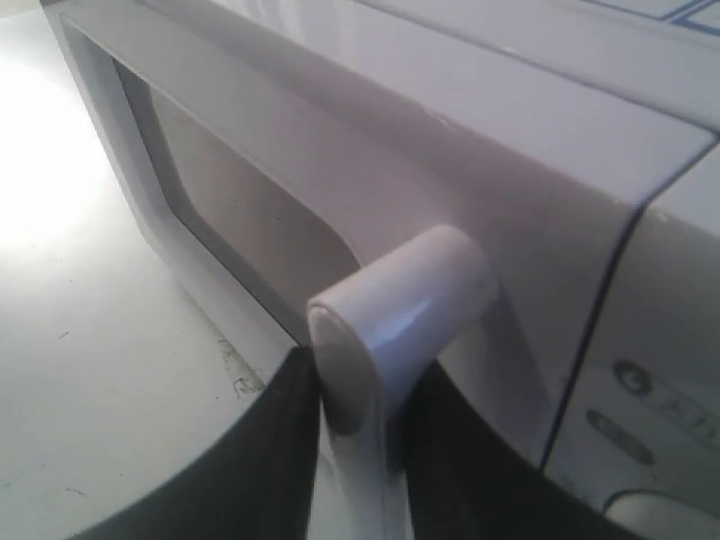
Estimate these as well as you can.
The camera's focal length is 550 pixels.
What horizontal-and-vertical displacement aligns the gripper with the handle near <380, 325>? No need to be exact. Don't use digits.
Right: four millimetres / up: twenty-eight millimetres
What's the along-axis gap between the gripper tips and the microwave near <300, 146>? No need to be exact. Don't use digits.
Forty-five millimetres
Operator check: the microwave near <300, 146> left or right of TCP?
Left
